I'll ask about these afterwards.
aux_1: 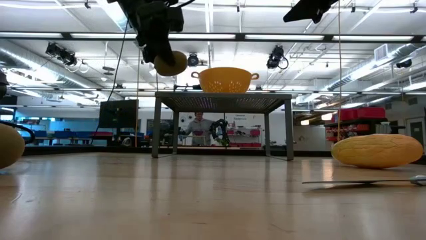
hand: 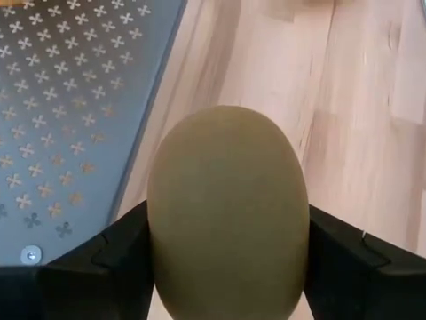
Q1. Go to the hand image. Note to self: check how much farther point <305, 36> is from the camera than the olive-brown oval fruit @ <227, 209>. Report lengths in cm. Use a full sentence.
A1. From the viewpoint, point <305, 36> is farther than the olive-brown oval fruit @ <227, 209> by approximately 28.2 cm.

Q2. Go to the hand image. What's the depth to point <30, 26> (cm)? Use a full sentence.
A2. Point <30, 26> has a depth from the camera of 15.1 cm.

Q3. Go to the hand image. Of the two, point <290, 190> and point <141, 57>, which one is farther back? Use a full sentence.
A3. Looking at point <290, 190> and point <141, 57>, the one further back is point <141, 57>.

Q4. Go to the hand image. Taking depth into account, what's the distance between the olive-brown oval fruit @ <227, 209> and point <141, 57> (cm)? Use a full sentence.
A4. The segment joining the olive-brown oval fruit @ <227, 209> and point <141, 57> has a length of 11.3 cm.

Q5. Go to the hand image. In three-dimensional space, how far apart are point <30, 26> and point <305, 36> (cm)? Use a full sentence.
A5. From point <30, 26> to point <305, 36> it is 30.5 cm.

